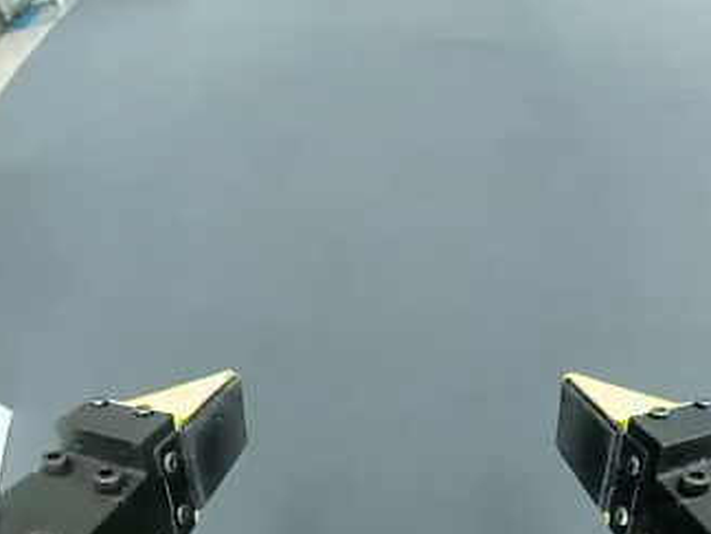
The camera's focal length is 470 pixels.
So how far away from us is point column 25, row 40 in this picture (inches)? Maybe 91.8 in.
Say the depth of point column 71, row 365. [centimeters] I'd say 28.4 cm.
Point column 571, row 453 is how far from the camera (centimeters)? About 10.0 cm.
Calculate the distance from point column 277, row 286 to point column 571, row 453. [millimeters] Roughly 222 mm.
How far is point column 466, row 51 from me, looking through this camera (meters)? 0.383 m or so.
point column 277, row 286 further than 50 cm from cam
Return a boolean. false
